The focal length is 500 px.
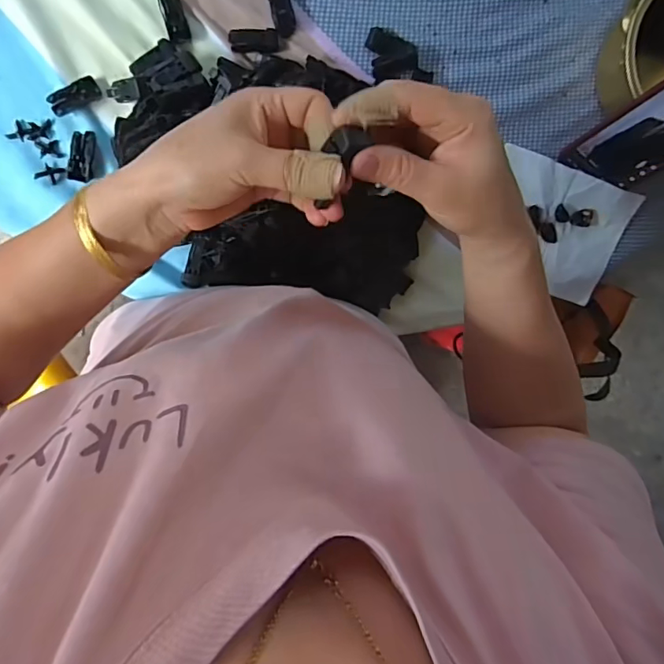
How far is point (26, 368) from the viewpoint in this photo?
0.969ft

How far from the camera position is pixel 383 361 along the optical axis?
297 millimetres

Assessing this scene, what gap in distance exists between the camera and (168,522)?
19.1cm

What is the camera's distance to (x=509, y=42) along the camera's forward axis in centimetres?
49.1

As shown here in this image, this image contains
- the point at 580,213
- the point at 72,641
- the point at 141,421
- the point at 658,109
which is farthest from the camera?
the point at 580,213

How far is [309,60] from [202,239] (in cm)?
20.8

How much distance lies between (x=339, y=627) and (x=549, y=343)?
0.726ft

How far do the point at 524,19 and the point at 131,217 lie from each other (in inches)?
18.69

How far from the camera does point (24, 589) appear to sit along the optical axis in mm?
169

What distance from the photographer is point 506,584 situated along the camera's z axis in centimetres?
21.7

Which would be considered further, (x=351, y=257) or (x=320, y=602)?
(x=351, y=257)

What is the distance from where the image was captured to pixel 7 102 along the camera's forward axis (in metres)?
0.45

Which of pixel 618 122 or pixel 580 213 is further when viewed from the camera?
pixel 580 213

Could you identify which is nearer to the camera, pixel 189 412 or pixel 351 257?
pixel 189 412

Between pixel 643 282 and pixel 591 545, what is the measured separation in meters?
1.55

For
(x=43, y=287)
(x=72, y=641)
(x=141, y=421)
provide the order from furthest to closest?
(x=43, y=287) → (x=141, y=421) → (x=72, y=641)

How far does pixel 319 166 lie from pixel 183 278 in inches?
12.29

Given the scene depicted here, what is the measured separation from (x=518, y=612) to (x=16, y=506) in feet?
0.61

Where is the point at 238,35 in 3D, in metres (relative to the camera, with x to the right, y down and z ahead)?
(-0.091, -0.292, 0.448)

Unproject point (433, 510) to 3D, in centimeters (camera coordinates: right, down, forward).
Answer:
(4.3, 7.1, 22.7)

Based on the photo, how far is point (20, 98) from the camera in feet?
1.49

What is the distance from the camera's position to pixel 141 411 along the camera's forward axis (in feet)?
0.73

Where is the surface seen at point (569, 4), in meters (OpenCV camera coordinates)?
(0.256, -0.356, 0.487)
